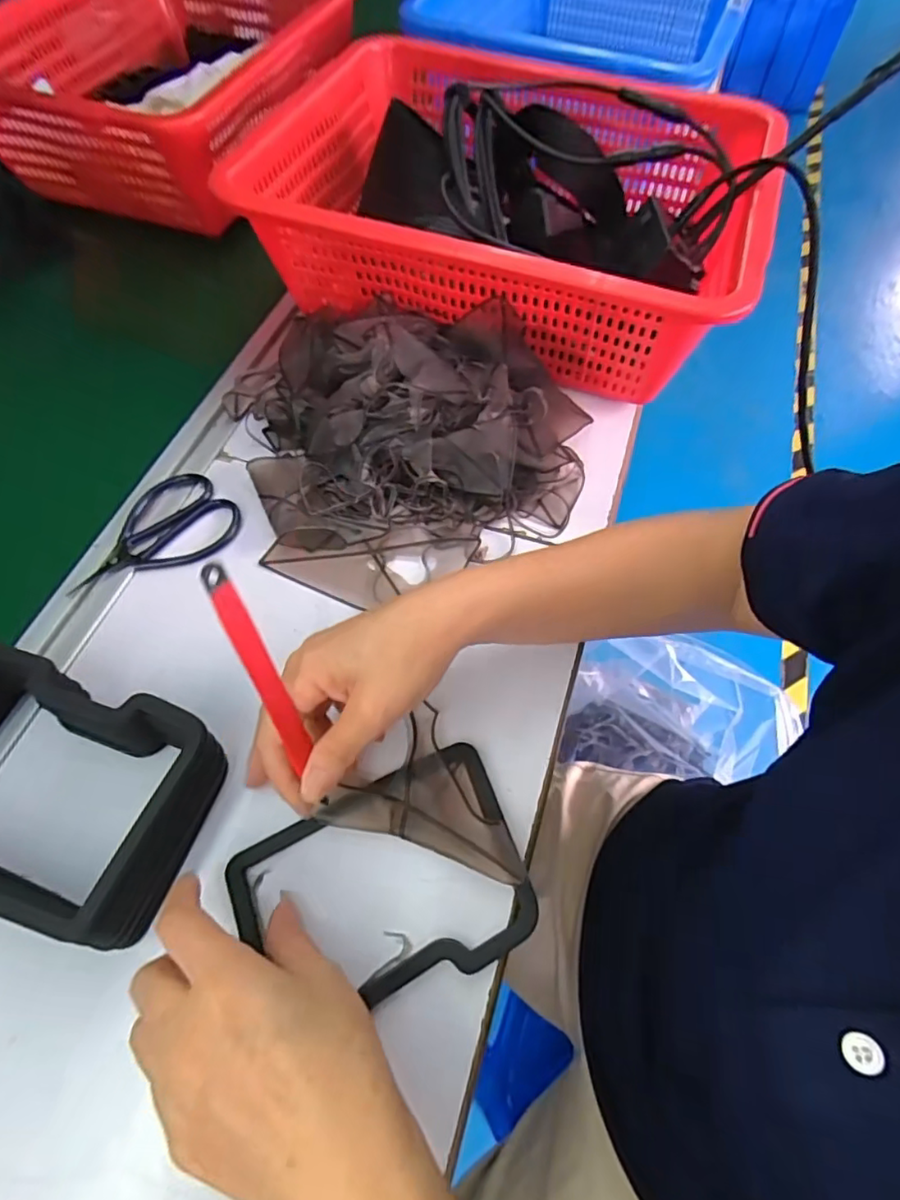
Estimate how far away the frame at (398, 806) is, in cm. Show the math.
Edge pixels: (240, 940), (509, 829)
Real span ≈ 15.1 cm
Span in the image = √((509 - 240)² + (940 - 829)²) = 291 px
Focal length ≈ 570 px
Distance from the camera = focal length × real span / span in the image = 570 × 15.1 / 291 = 29.6 cm
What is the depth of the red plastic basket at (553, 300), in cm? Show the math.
Edge pixels: (212, 171), (765, 275)
Real span ≈ 46.0 cm
Span in the image = √((765 - 212)² + (275 - 171)²) = 563 px
Distance from the camera = focal length × real span / span in the image = 570 × 46.0 / 563 = 46.6 cm
